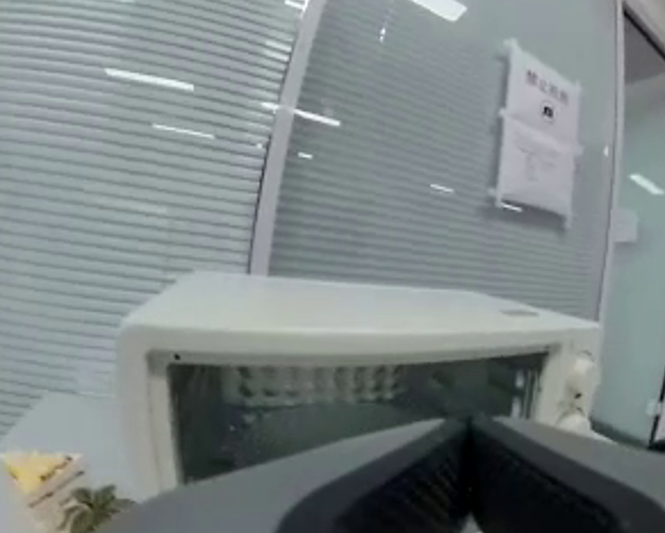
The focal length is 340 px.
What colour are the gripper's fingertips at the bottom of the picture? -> Black
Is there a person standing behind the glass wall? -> No
What distance is the spot at pixel x=631, y=242 from the camera at? Measure in millimeters. A rough figure will do. -> 1437 mm.
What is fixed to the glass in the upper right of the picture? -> White paper notices
